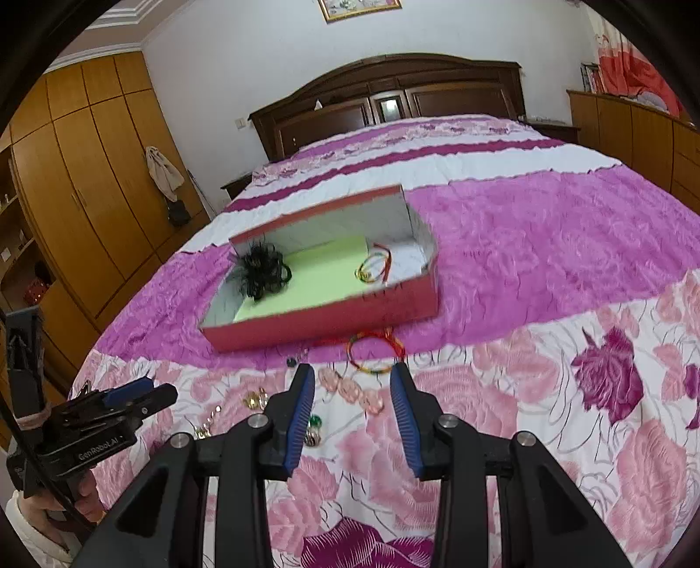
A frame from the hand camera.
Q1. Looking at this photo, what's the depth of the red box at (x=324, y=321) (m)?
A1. 0.254 metres.

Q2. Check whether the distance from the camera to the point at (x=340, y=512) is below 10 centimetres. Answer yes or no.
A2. No.

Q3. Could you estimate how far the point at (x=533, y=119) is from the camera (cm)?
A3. 120.8 centimetres.

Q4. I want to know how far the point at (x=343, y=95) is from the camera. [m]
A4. 1.461 metres.

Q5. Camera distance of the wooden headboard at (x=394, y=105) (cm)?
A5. 141.6 centimetres.

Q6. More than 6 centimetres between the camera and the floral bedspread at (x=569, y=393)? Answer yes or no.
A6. Yes.

